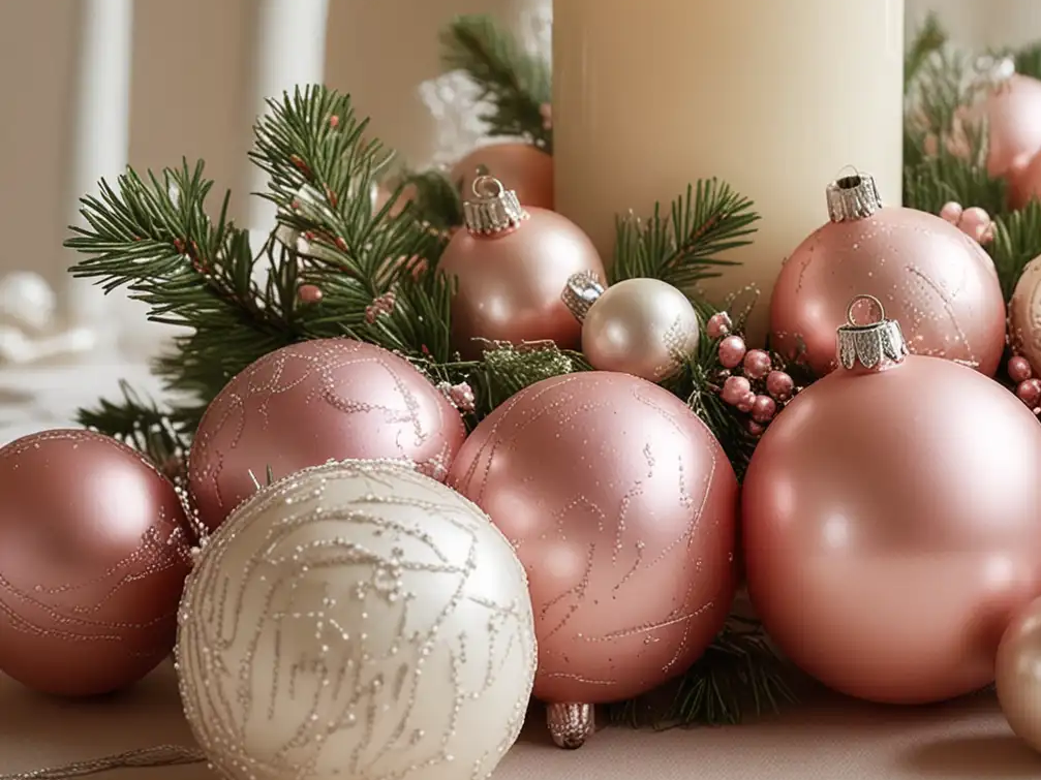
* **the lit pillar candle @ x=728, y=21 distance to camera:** 732 mm.
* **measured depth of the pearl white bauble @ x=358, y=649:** 604 mm.
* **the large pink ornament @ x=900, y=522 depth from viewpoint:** 651 mm.
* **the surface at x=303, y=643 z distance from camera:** 604 mm.
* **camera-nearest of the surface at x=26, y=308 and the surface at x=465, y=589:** The surface at x=465, y=589.
